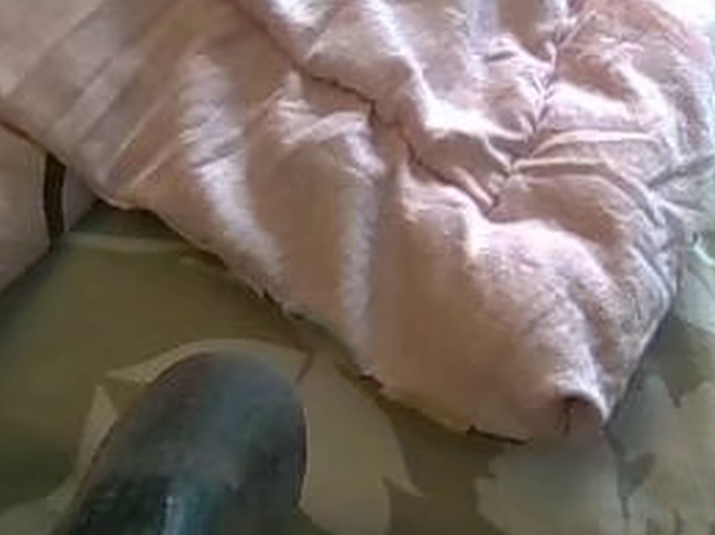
If I'm looking through this camera, how far away is the surface at <142, 84>?
27.7 cm

If I'm looking through this camera, how far away is the surface at <194, 368>?
10.0 cm

If I'm looking through this camera, how far away is the surface at <501, 122>?
26.9 cm

If I'm looking through this camera, how far away is the surface at <374, 150>?
26.5 cm

